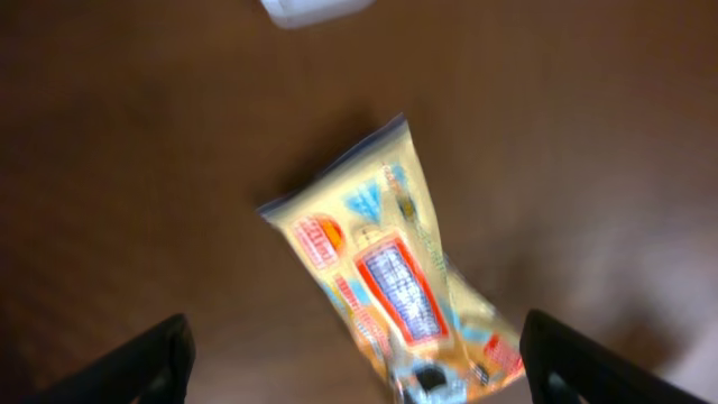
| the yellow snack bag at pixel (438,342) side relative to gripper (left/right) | right |
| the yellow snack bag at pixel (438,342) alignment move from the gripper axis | right 2.5 in / down 6.0 in |
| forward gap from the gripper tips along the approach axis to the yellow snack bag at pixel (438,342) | 5.4 in |
